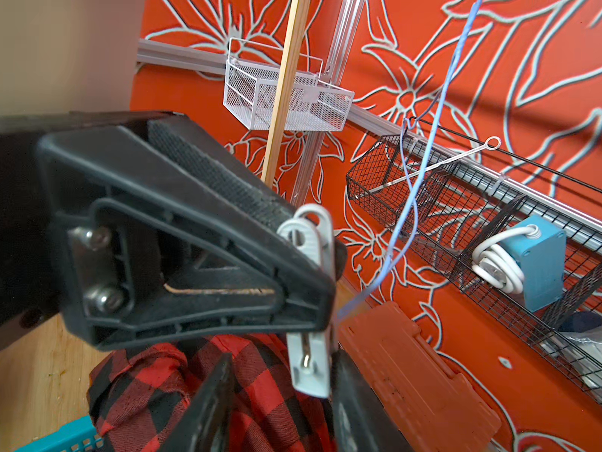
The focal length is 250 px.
(1) In the image, to point at the cream-white clothespin at [310, 351], up or down for the end effector?
Solution: up
(2) What lateral offset separates the cream-white clothespin at [310, 351] from the gripper's fingertips (cm)?
Solution: 0.8 centimeters to the right
